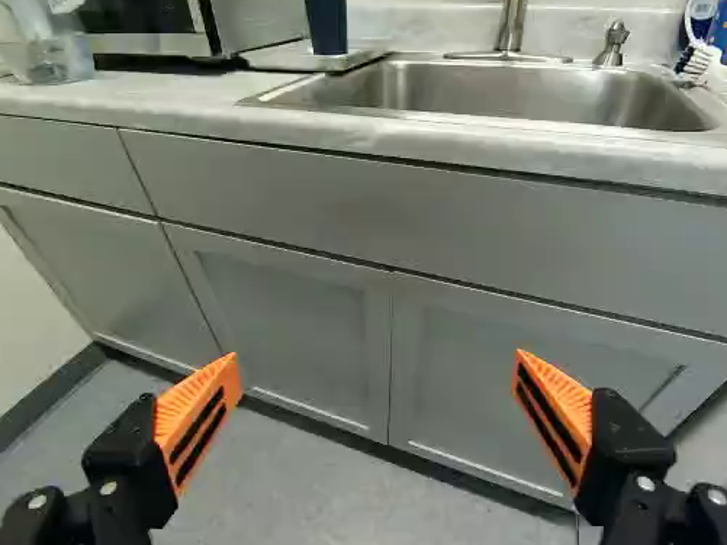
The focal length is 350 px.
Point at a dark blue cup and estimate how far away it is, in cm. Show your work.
Pixel: (324, 5)
Edge pixels: (305, 4), (346, 2)
Span in the image = √((346 - 305)² + (4 - 2)²) = 41 px
True span ≈ 7.6 cm
Distance = focal length × true span / span in the image = 350 × 7.6 / 41 = 64.9 cm
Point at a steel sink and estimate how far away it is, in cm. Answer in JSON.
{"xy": [550, 94], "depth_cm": 69.7}
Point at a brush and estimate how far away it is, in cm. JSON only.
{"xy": [701, 60], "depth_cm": 48.4}
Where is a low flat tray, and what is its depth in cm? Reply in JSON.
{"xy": [277, 57], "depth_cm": 67.7}
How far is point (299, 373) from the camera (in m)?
0.832
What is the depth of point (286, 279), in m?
0.618
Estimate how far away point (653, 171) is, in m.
0.326
